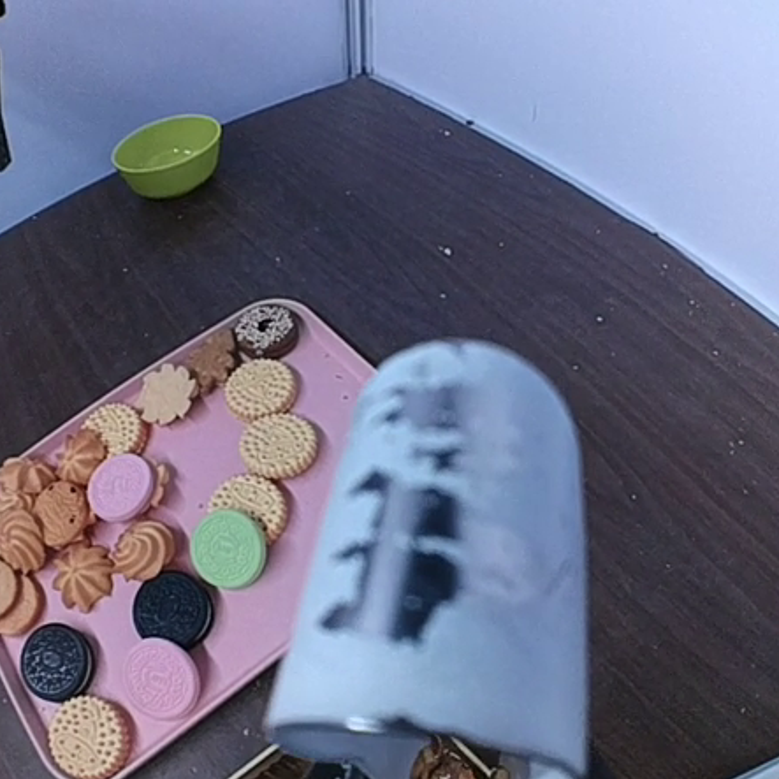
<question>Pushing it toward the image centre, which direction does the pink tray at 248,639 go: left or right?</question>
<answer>right</answer>
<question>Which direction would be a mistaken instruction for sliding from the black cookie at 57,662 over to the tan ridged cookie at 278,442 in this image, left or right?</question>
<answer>left</answer>
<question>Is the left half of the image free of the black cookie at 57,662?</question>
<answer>no</answer>
